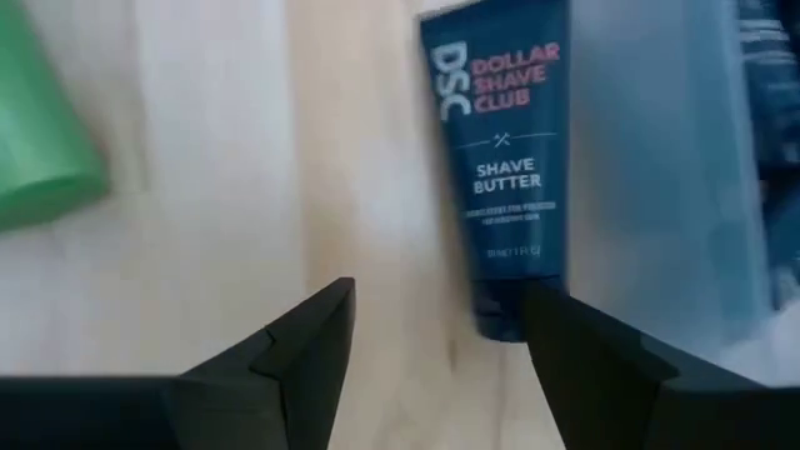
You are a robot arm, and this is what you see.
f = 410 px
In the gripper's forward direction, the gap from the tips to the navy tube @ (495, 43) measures 1.2 inches.
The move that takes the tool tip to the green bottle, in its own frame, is 3.6 inches to the left, 1.3 inches up and 0.2 inches back.
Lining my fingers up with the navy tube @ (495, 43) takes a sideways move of 0.6 inches to the right.
